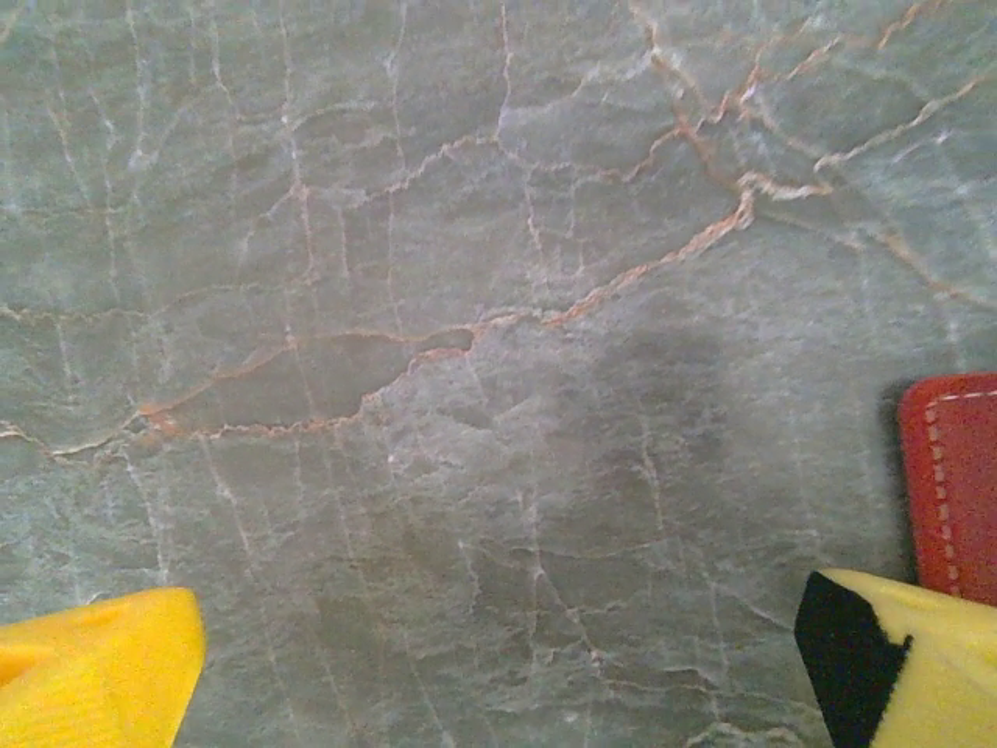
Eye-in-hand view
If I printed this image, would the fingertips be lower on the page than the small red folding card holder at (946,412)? yes
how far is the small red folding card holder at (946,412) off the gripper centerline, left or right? 6.8 centimeters to the right
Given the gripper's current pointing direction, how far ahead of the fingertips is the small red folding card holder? 1.3 centimeters
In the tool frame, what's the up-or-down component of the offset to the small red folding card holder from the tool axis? 2.7 centimeters up
